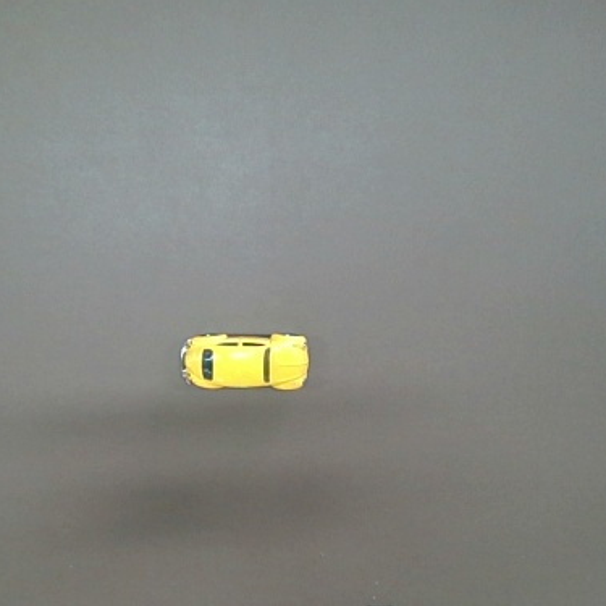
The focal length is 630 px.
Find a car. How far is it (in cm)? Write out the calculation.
Location: (246, 361)
Opposite edges: (181, 361), (309, 361)
Size in the image = 309 − 181 = 128 px
Actual size ≈ 10.9 cm
Depth = focal length × actual size ÷ size in the image = 630 × 10.9 ÷ 128 = 53.6 cm
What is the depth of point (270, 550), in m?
0.59
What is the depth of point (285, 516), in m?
0.58
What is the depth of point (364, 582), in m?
0.60
